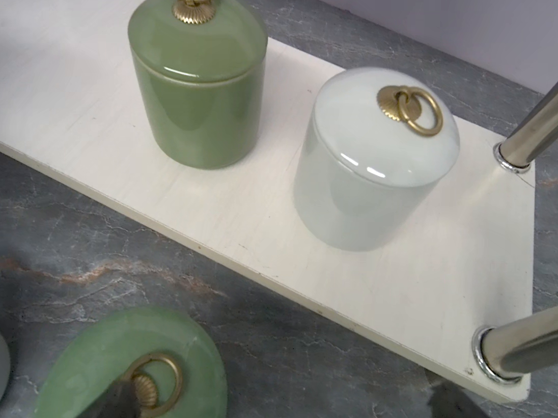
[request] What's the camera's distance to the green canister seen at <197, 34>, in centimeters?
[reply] 17.4 cm.
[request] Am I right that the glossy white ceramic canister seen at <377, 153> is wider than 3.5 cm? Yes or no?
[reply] Yes.
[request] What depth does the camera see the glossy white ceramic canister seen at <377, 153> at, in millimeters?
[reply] 155 mm.
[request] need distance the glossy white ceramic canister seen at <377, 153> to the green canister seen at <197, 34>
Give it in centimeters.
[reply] 10.6 cm.
